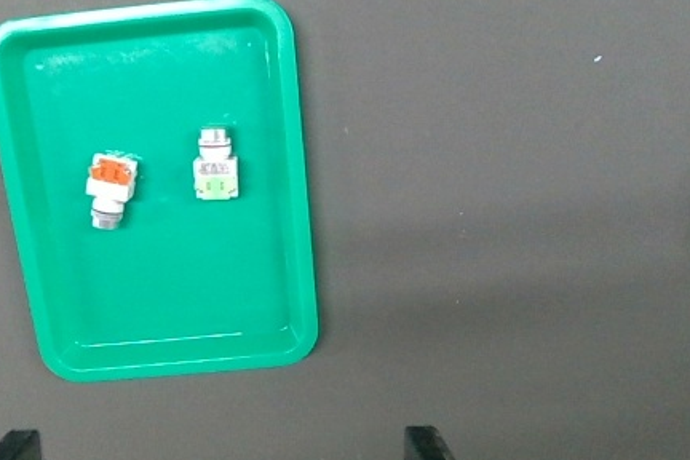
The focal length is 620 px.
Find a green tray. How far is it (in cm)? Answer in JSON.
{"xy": [198, 285], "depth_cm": 59.3}
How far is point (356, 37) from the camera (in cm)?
53.7
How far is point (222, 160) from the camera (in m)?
0.537
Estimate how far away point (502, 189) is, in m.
0.569
